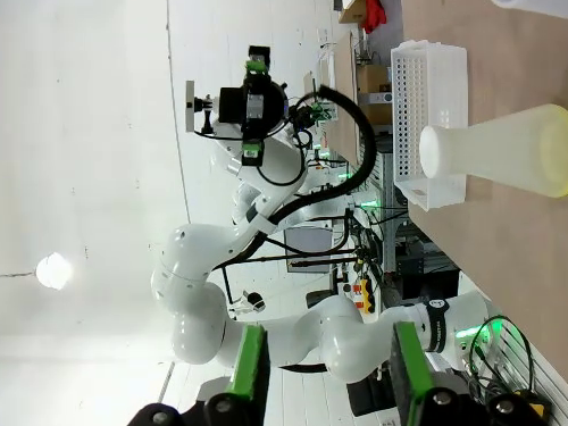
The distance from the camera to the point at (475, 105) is 0.596 m.
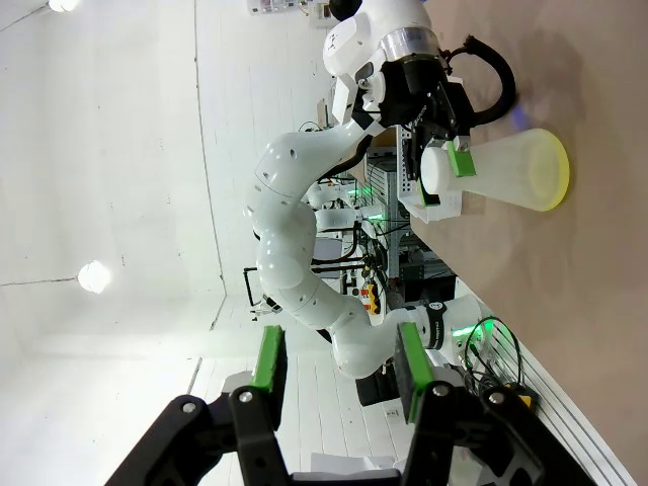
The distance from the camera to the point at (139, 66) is 3.794 m.
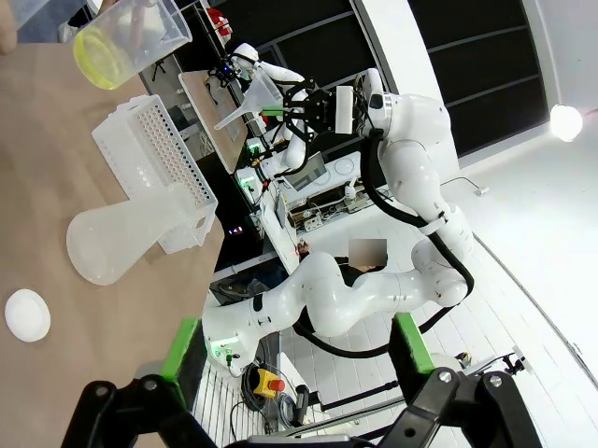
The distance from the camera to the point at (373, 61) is 4.492 m.
